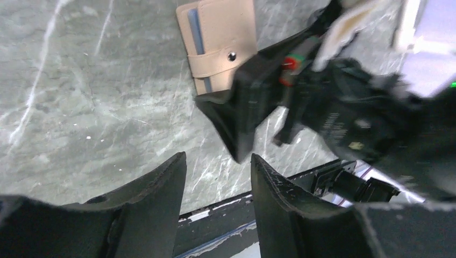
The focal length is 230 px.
Tell me how much farther the gripper must advance to line up with the tan rectangular leather-look card holder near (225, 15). [centimetres] Don't use digits. -> Fourteen centimetres.
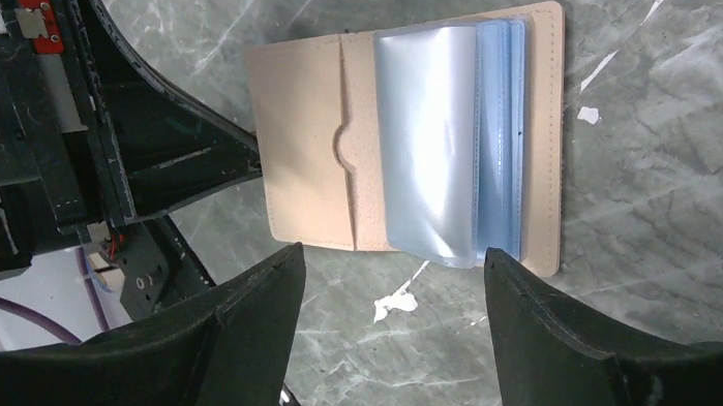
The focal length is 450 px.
Tell me how much farther the gripper must advance to line up with the tan card holder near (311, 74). [centimetres] Don't use digits. -> Ten centimetres.
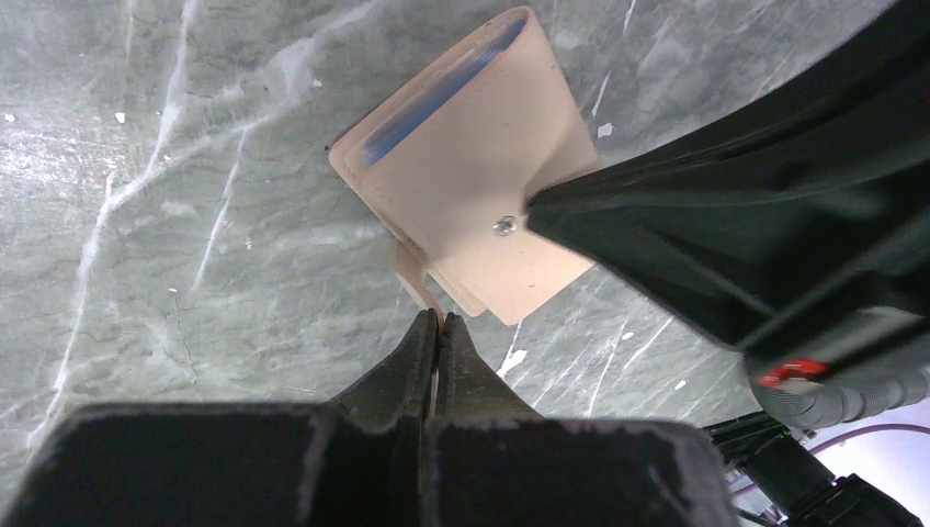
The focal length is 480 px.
Tell me how much farther the gripper must advance to line up with the tan card holder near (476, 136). [centimetres] Don't use digits. -> Four centimetres.
